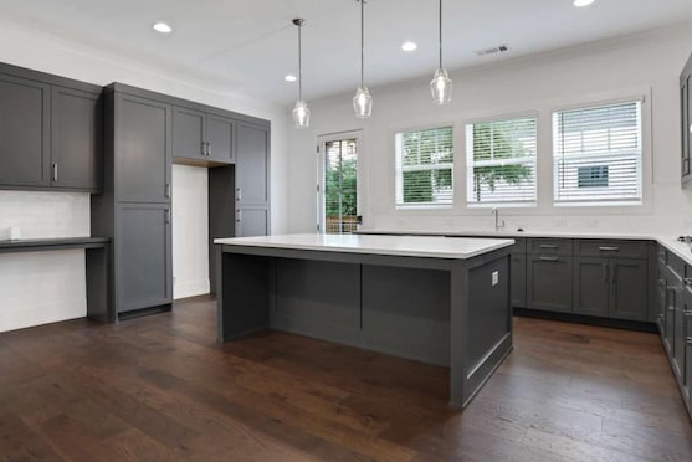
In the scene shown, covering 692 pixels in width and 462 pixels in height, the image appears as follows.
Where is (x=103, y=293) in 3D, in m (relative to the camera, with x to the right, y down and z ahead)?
(-2.54, 0.66, 4.39)

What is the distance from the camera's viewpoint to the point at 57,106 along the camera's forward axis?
4061 millimetres

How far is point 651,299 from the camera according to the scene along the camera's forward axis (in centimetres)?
360

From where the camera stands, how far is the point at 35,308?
426 centimetres

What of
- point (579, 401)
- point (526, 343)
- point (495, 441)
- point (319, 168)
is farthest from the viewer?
point (319, 168)

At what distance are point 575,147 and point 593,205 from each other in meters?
0.69

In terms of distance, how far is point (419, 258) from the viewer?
2.49 meters

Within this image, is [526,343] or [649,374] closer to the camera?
[649,374]

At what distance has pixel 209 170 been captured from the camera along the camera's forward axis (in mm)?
5793

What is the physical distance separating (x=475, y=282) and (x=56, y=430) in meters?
2.45

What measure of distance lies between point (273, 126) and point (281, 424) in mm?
5469

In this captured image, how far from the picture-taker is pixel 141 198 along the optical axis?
4509 millimetres

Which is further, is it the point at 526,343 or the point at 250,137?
the point at 250,137

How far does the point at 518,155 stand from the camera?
4885 mm

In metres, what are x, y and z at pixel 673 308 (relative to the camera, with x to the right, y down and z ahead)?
(2.11, 0.50, 2.52)

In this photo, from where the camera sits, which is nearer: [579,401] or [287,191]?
[579,401]

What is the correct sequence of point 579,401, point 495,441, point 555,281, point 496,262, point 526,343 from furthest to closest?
1. point 555,281
2. point 526,343
3. point 496,262
4. point 579,401
5. point 495,441

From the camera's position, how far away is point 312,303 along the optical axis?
363 centimetres

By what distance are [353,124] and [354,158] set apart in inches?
20.2

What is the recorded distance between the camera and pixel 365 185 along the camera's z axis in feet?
20.2

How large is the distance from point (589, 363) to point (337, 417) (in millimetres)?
2019

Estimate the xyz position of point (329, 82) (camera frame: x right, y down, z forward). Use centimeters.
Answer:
(-22, -211, 574)

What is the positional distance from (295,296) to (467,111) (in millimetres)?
3296
